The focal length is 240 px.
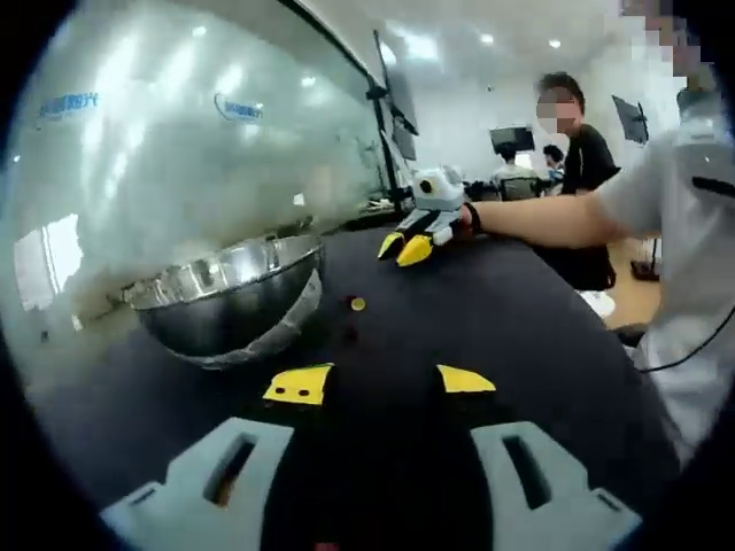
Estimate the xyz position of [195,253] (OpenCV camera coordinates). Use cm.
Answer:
(-48.2, -3.7, 52.2)

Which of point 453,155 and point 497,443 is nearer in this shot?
point 497,443

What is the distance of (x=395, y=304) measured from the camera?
26.5cm

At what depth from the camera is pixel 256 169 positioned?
75.5 cm

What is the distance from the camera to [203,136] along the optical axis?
1.642 feet

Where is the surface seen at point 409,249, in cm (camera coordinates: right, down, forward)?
(4.6, -2.4, 32.6)

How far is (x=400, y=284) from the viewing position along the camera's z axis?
1.054 ft

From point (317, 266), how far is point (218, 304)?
0.09 metres

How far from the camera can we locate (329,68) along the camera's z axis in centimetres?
125.5

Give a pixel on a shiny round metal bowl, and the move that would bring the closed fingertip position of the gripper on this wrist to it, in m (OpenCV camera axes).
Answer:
(230,296), offset (-0.078, -0.034, -0.007)

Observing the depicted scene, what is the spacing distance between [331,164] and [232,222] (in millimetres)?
854

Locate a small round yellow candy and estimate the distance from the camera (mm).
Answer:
(357,304), 276 mm

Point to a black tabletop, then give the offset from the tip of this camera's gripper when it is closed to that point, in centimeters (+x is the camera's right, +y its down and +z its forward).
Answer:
(494, 310), offset (11.6, -0.9, 8.4)

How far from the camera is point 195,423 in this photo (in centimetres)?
11.1

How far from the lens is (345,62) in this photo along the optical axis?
1520 millimetres

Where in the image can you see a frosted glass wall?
(172, 138)

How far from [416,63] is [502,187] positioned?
2.50 m

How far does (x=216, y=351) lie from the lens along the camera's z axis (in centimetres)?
12.2

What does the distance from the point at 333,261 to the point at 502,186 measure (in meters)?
2.27

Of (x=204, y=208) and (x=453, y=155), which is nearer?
(x=204, y=208)

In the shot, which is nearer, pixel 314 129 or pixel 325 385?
pixel 325 385
